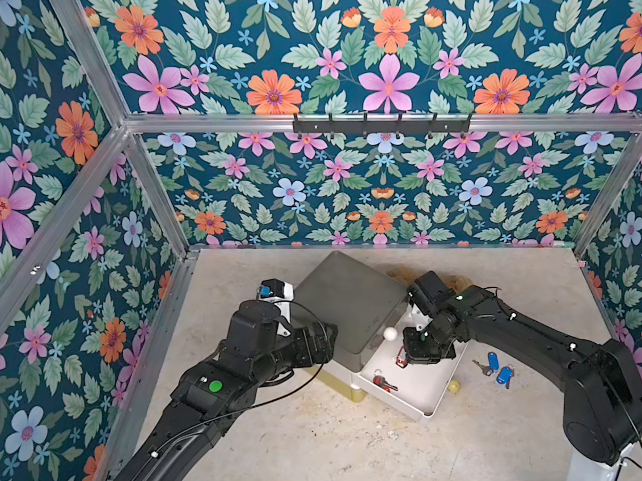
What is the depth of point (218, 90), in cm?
90.8
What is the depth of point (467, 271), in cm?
121.8
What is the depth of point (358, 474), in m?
0.835
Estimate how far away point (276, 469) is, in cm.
83.9
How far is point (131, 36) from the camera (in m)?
0.822
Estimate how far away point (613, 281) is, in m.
1.116
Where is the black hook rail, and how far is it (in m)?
(364, 125), 0.942 m
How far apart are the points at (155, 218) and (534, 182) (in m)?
1.032
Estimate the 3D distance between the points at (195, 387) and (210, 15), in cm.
70.3
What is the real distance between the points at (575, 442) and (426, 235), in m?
0.797
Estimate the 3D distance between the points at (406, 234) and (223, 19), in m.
0.702
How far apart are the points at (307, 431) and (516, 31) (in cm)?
91.9
